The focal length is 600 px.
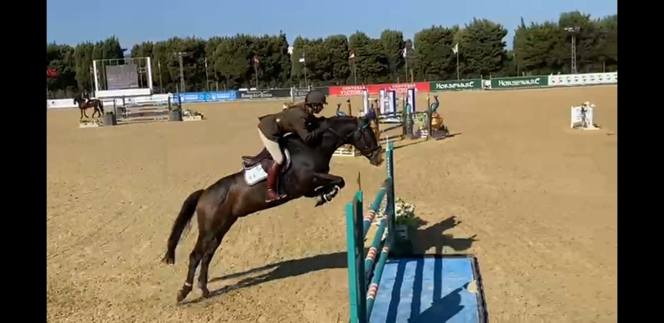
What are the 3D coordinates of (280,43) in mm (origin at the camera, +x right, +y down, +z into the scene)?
(-5536, -12641, 64312)

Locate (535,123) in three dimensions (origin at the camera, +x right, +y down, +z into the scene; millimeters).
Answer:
(6584, -1224, 19406)

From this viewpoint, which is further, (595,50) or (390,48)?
(390,48)

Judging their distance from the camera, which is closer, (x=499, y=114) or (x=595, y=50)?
(x=595, y=50)

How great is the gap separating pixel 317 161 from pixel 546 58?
137ft

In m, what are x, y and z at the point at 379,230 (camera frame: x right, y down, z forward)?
(0.42, 0.61, 5.25)

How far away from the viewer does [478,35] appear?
181 feet

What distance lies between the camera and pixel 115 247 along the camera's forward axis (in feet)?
24.8

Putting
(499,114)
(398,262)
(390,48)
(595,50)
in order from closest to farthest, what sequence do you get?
1. (595,50)
2. (398,262)
3. (499,114)
4. (390,48)

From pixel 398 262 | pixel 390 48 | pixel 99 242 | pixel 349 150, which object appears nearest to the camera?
pixel 398 262

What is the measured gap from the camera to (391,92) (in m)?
20.2

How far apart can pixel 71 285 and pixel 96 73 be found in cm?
3040

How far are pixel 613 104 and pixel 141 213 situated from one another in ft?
24.7

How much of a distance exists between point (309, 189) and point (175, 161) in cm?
990

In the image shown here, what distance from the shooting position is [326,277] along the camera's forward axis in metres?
6.12

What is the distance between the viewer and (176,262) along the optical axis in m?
6.94

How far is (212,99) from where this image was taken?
50.6 metres

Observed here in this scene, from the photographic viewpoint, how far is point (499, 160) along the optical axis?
42.1 feet

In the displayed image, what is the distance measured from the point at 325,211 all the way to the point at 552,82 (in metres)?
37.4

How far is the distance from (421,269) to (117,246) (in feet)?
12.7

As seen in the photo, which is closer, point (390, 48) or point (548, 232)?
point (548, 232)

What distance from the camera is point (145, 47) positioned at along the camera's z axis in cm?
6538

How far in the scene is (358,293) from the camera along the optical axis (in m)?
3.77
